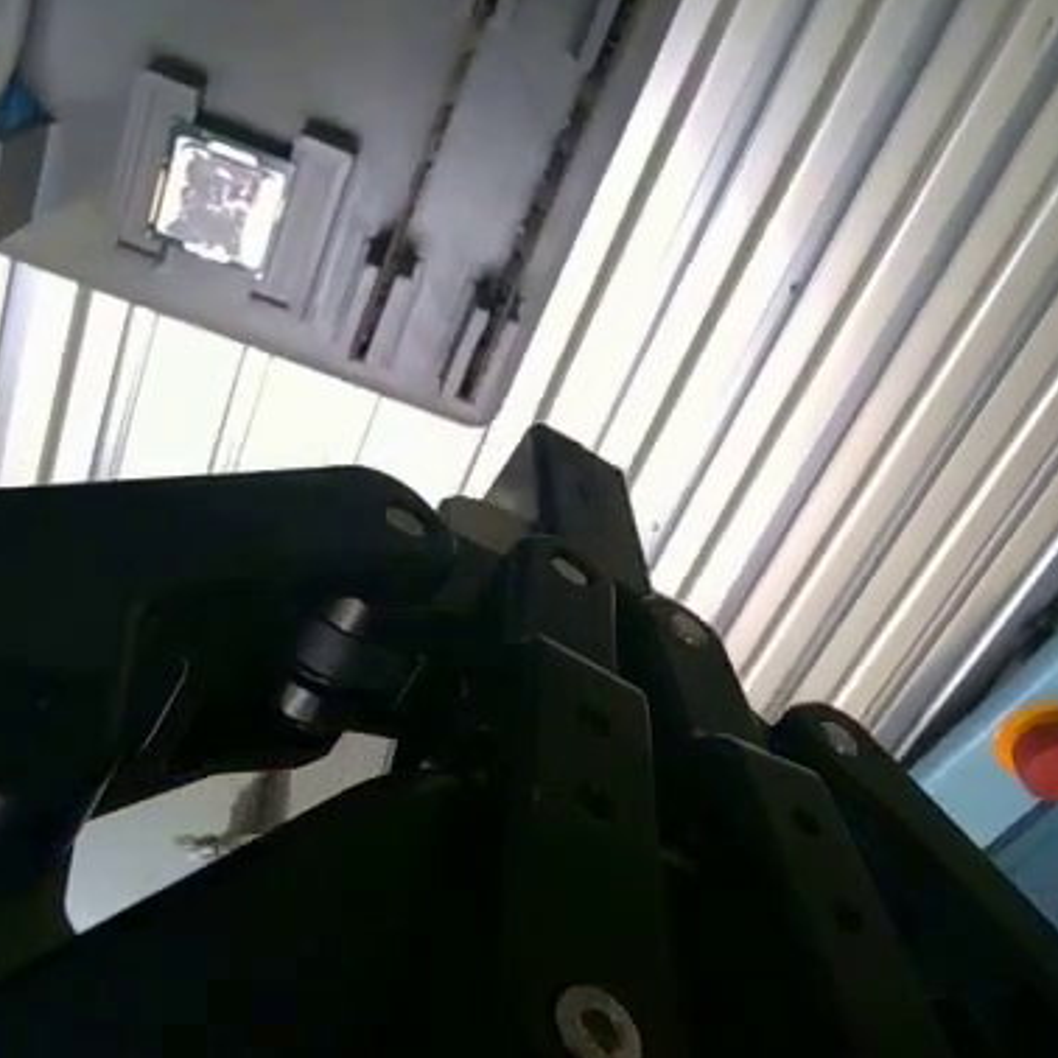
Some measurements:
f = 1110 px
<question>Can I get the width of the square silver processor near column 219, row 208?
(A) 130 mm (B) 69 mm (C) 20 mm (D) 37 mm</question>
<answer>(D) 37 mm</answer>
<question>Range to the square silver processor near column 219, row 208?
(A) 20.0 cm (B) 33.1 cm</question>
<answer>(B) 33.1 cm</answer>
